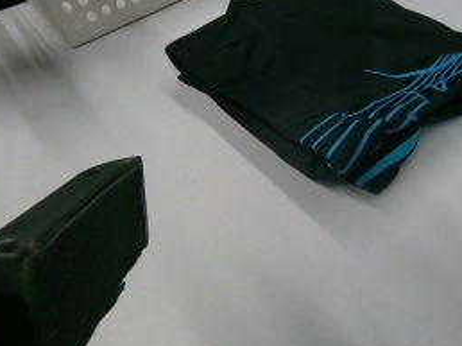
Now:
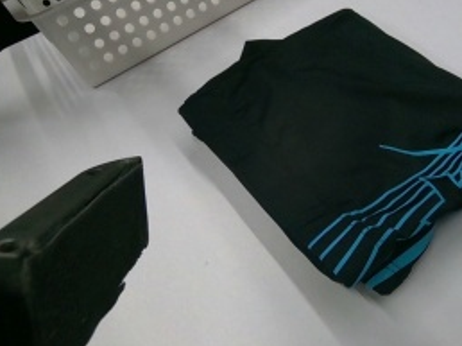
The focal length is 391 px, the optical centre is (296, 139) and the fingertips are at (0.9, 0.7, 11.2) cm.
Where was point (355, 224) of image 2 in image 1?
[345, 119]
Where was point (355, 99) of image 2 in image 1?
[338, 36]
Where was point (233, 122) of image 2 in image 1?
[221, 55]
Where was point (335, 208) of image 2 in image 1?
[326, 111]
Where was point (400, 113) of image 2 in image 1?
[381, 46]
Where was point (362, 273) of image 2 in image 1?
[354, 157]
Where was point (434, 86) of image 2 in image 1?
[411, 25]
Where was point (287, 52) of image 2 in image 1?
[272, 1]
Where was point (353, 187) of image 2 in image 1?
[341, 99]
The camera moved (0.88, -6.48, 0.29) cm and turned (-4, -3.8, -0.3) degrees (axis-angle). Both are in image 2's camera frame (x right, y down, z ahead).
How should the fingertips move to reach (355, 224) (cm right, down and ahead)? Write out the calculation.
In image 1: (345, 119)
Lens distortion: small
Without the rotation = (345, 119) rotated by (4, 3.8, 0.3) degrees = (372, 91)
Disparity in y = 91 − 224 = -133 px
Pixels from centre = 91 − 139 = -48 px
Depth = (focal length × move down − pixels from centre × move ahead) / disparity = (391 × (-6.48) − (-48) × 0.29) / (-133) = (-2533.68 − (-13.92)) / (-133) = -2519.76 / (-133) = 18.9 cm
Right of the camera = (x − centre x) × depth / focal length = (355 − 296) × 18.9 / 391 = 2.9 cm
Down from the camera = (y − centre y) × depth / focal length = (224 − 139) × 18.9 / 391 = 4.1 cm
From the fingertips = (right, down, depth) − fingertips = (2.9, 4.1, 18.9) − (0.9, 0.7, 11.2) = (2.0, 3.4, 7.7) cm
Would the fingertips close on that exact spot? no
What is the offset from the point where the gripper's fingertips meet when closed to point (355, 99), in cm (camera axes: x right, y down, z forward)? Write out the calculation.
In image 1: (338, 36)
Lens distortion: small
Without the rotation = (338, 36) rotated by (4, 3.8, 0.3) degrees = (366, 5)
Disparity in y = 5 − 99 = -94 px
Pixels from centre = 5 − 139 = -134 px
Depth = (focal length × move down − pixels from centre × move ahead) / disparity = (391 × (-6.48) − (-134) × 0.29) / (-94) = (-2533.68 − (-38.86)) / (-94) = -2494.82 / (-94) = 26.5 cm
Right of the camera = (x − centre x) × depth / focal length = (355 − 296) × 26.5 / 391 = 4.0 cm
Down from the camera = (y − centre y) × depth / focal length = (99 − 139) × 26.5 / 391 = -2.7 cm
From the fingertips = (right, down, depth) − fingertips = (4.0, -2.7, 26.5) − (0.9, 0.7, 11.2) = (3.1, -3.4, 15.3) cm
Would the fingertips close on that exact spot? no
